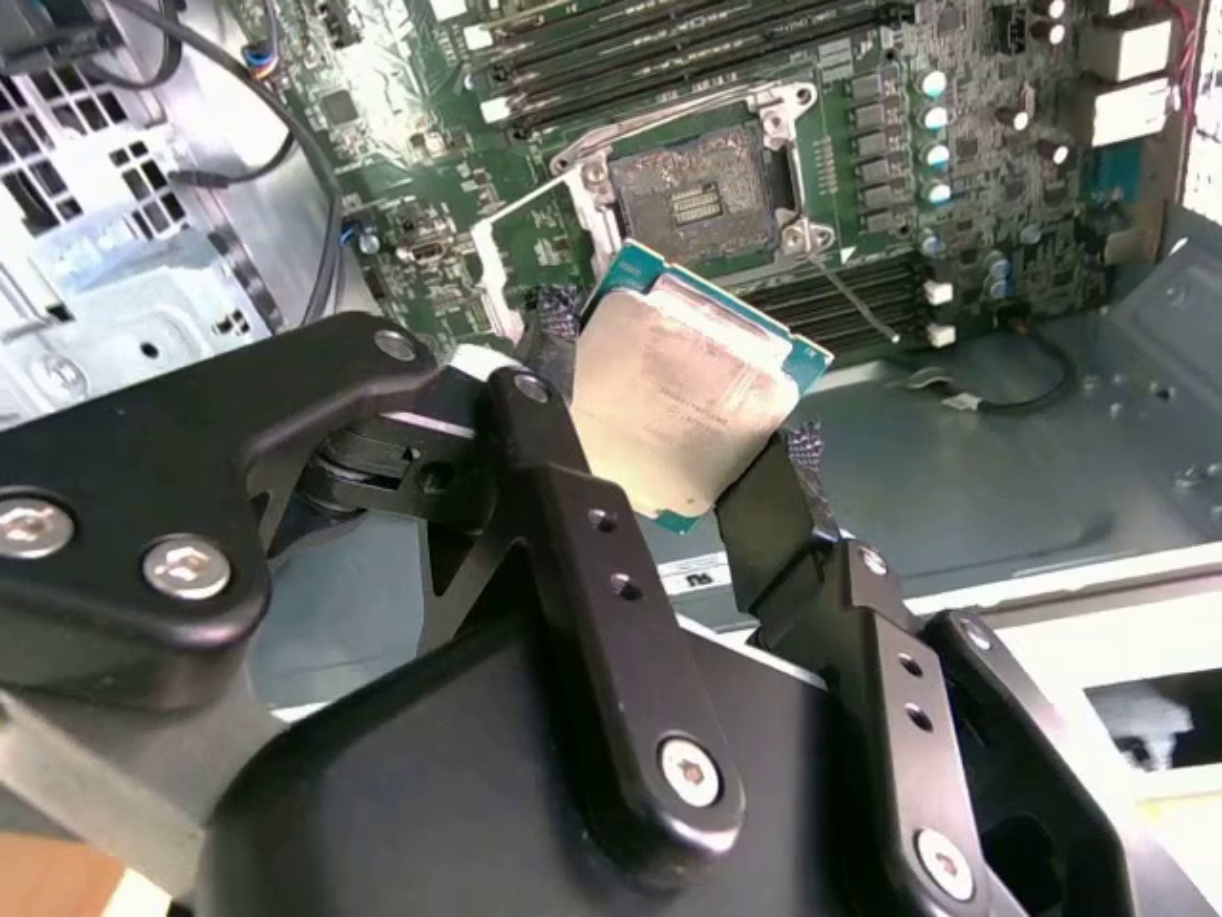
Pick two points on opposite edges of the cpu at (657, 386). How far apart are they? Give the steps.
True size ≈ 4.2 cm
Edge pixels: (577, 340), (762, 448)
Apparent size = √((762 - 577)² + (448 - 340)²) = 214 px
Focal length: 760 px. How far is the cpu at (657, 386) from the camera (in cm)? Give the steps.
Depth = focal length × true size / apparent size = 760 × 4.2 / 214 = 14.9 cm
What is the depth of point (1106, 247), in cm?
28.3
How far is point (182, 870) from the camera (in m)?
0.057
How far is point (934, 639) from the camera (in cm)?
11.2
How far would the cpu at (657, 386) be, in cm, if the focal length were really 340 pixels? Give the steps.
Depth = focal length × true size / apparent size = 340 × 4.2 / 214 = 6.7 cm
